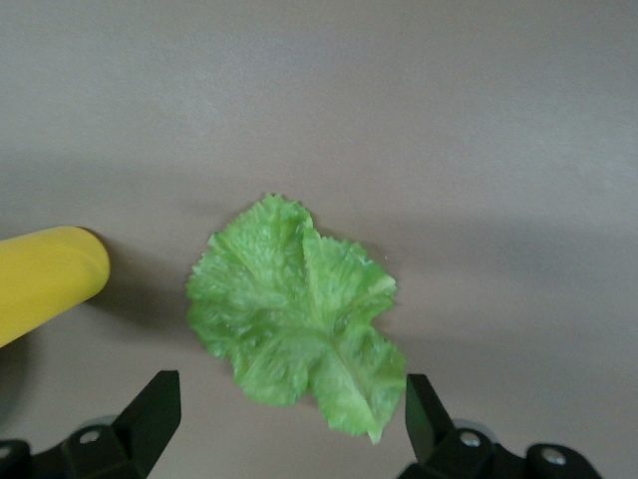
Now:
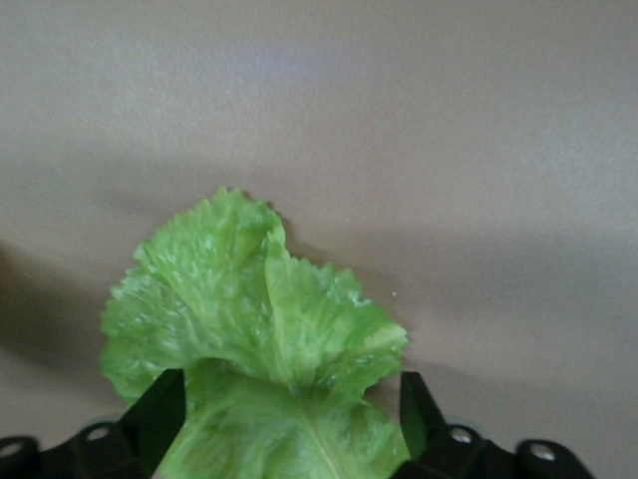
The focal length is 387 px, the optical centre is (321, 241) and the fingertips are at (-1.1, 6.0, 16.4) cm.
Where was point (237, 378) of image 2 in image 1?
[285, 320]
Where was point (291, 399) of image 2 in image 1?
[322, 331]
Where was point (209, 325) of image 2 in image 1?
[265, 286]
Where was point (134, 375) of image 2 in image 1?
[214, 324]
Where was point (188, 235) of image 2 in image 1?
[251, 226]
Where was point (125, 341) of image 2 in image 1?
[205, 302]
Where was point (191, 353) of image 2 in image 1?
[253, 306]
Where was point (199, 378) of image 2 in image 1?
[259, 323]
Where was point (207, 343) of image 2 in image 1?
[263, 298]
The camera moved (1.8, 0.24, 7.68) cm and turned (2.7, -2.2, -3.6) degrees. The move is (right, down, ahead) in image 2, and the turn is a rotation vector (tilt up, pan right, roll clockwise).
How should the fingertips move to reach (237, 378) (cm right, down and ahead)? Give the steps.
Same point in image 1: (285, 320)
Lens distortion: small
With the camera's turn undone = (285, 320) rotated by (-2.7, 2.2, 3.6) degrees = (294, 337)
Parallax in x = 294 − 237 = 57 px
Pixels from centre = 294 − 321 = -27 px
Depth = (focal length × move right − pixels from centre × move ahead) / parallax = (387 × 1.8 − (-27) × 7.68) / 57 = (696.6 − (-207.36)) / 57 = 903.96 / 57 = 15.9 cm
Right of the camera = (x − centre x) × depth / focal length = (237 − 321) × 15.9 / 387 = -3.5 cm
Down from the camera = (y − centre y) × depth / focal length = (378 − 241) × 15.9 / 387 = 5.6 cm
Offset = (right, down, depth) − fingertips = (-3.5, 5.6, 15.9) − (-1.1, 6.0, 16.4) = (-2.4, -0.4, -0.5) cm
Between the fingers? maybe
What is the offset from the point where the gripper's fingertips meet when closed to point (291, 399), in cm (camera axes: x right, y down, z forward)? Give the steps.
Same point in image 1: (322, 331)
Lens distortion: small
With the camera's turn undone = (322, 331) rotated by (-2.7, 2.2, 3.6) degrees = (331, 351)
Parallax in y = 351 − 399 = -48 px
Pixels from centre = 351 − 241 = 110 px
Depth = (focal length × move down − pixels from centre × move ahead) / parallax = (387 × 0.24 − 110 × 7.68) / (-48) = (92.88 − 844.8) / (-48) = -751.92 / (-48) = 15.7 cm
Right of the camera = (x − centre x) × depth / focal length = (291 − 321) × 15.7 / 387 = -1.2 cm
Down from the camera = (y − centre y) × depth / focal length = (399 − 241) × 15.7 / 387 = 6.4 cm
Offset = (right, down, depth) − fingertips = (-1.2, 6.4, 15.7) − (-1.1, 6.0, 16.4) = (-0.1, 0.4, -0.7) cm
Between the fingers? yes
